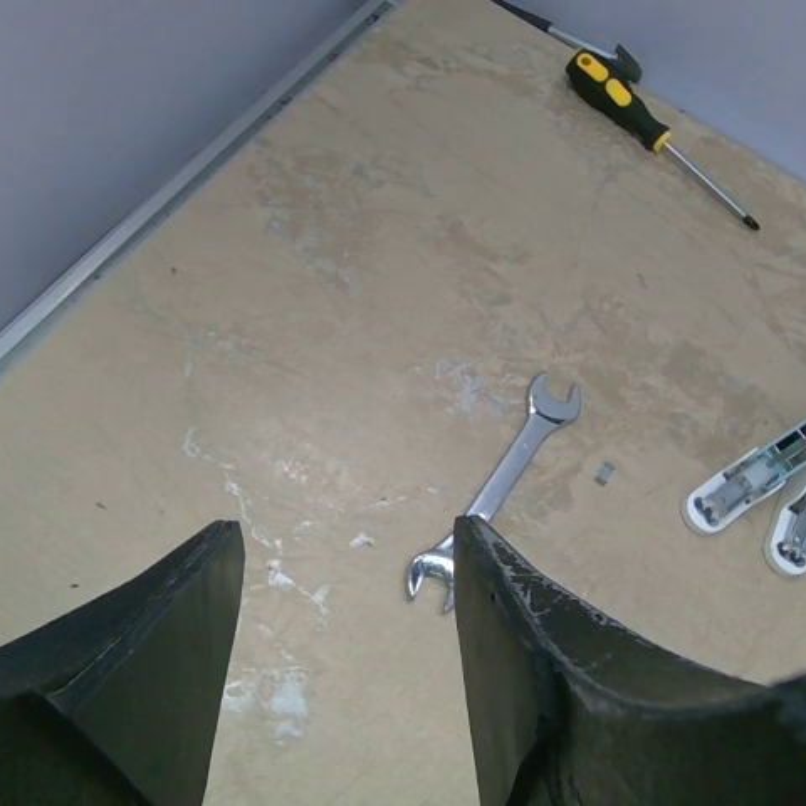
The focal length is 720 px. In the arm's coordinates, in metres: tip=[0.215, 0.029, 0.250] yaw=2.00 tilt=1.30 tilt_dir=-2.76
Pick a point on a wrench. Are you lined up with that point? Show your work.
Wrench: at (551, 412)
Where the gripper would land if it went straight down: (284, 673)
Error right in the image ≈ 0.155 m
Error up in the image ≈ 0.156 m
Image right, in the arm's axes = (cos(yaw), sin(yaw)) = (cos(2.00), sin(2.00)) = (-0.416, 0.909)
Image up, in the arm's axes = (-sin(yaw), cos(yaw)) = (-0.909, -0.416)
Move = error right * image right + error up * image up = 0.155 * (-0.416, 0.909) + 0.156 * (-0.909, -0.416) = (-0.206, 0.076) m
Target = tip + move = (0.215, 0.029) + (-0.206, 0.076) = (0.009, 0.105) m
Distance to move = sqrt((-0.206)^2 + 0.076^2) = 0.220 m
Lined up (within 0.02 m)? 0.220 >= 0.02, so no
